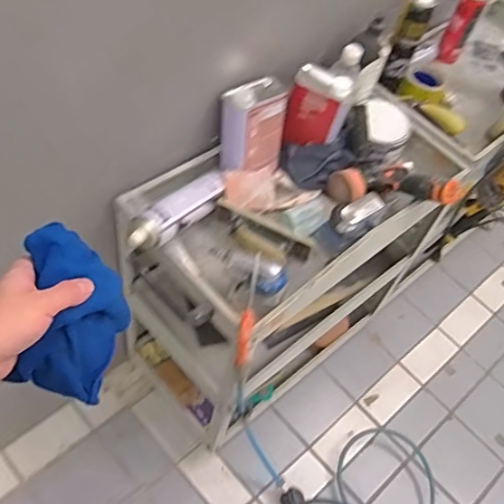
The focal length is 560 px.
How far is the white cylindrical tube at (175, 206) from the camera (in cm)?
97.8
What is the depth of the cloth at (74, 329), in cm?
56.1
